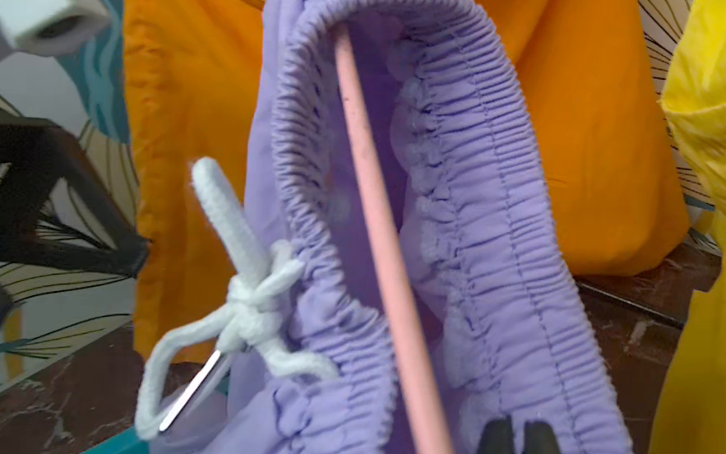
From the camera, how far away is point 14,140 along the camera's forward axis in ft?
1.050

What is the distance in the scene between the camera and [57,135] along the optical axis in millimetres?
331

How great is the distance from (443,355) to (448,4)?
81mm

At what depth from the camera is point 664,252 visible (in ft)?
1.873

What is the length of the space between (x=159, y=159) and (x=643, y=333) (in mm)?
483

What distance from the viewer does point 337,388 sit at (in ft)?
0.408

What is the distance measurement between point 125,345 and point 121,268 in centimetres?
40.3

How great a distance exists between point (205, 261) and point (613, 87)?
16.87 inches

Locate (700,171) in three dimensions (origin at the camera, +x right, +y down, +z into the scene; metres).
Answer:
(0.164, -0.023, 0.240)

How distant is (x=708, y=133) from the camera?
0.196 metres

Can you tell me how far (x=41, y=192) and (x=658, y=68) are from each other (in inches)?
22.99

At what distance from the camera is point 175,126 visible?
0.552 metres

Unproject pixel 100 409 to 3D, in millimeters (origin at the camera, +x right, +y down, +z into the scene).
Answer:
(-228, 150, 634)

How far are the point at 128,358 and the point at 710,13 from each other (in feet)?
2.124

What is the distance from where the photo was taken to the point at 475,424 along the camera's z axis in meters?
0.136

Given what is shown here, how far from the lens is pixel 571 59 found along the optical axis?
1.599 feet

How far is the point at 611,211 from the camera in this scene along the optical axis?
1.765 ft

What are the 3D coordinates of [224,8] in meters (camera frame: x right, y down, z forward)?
(-0.113, -0.177, 0.501)
